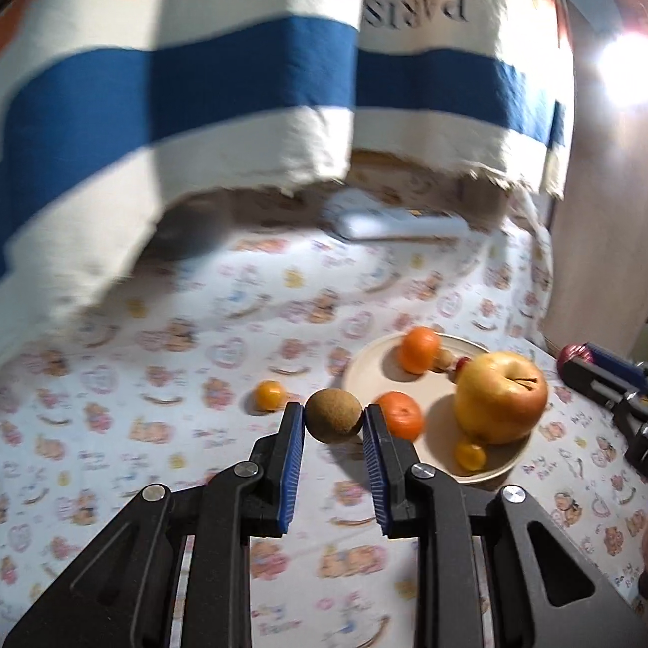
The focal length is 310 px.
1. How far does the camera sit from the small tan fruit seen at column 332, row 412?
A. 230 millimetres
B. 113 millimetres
B. 113 millimetres
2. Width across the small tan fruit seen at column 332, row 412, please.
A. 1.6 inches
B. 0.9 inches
B. 0.9 inches
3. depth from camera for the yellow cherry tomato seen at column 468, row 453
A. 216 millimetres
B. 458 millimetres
A. 216 millimetres
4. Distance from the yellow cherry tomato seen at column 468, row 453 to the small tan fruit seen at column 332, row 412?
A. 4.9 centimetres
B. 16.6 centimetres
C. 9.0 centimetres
B. 16.6 centimetres
